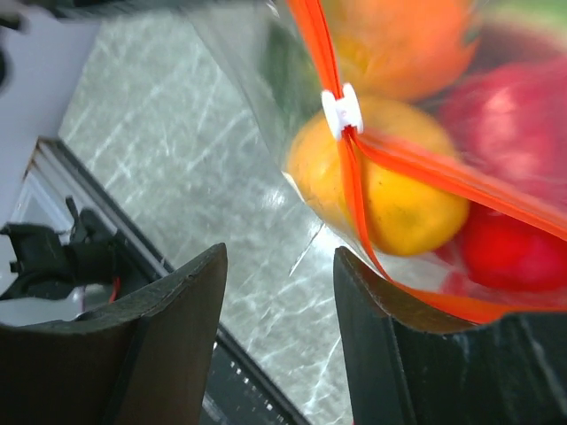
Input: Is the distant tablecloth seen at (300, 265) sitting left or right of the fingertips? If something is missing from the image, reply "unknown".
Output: unknown
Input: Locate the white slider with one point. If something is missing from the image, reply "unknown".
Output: (338, 112)
